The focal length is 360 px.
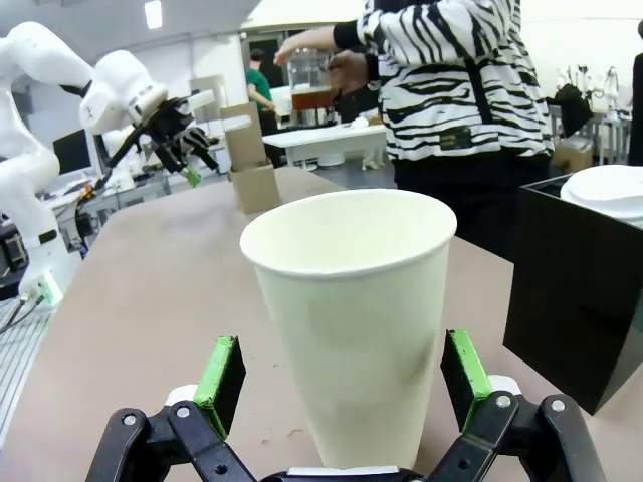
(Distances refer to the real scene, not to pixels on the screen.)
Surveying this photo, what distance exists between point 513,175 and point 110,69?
0.773m

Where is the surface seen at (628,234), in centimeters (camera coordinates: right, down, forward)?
(17.1, -0.8, 15.2)

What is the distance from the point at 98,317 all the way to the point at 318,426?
397 millimetres

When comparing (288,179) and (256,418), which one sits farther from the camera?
(288,179)

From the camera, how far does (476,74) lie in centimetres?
50.0

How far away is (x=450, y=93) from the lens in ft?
1.738

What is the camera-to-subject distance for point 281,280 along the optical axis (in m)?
0.121

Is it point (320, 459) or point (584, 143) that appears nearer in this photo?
point (320, 459)

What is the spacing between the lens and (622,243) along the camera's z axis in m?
0.158

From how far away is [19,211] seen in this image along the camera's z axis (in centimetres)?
66.4

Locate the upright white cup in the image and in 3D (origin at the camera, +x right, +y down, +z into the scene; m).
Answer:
(347, 291), at (0.008, 0.014, 0.114)

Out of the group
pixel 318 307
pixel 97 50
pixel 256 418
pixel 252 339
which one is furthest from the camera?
pixel 97 50

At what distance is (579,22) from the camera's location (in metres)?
4.379

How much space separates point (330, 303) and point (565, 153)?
195.92 inches

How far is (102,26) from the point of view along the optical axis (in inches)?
133.53

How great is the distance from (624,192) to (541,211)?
0.062 meters

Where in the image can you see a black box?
(573, 291)

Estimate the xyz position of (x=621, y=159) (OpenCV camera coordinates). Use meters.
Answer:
(4.010, -1.193, 3.600)

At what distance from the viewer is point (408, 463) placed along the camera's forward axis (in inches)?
7.10
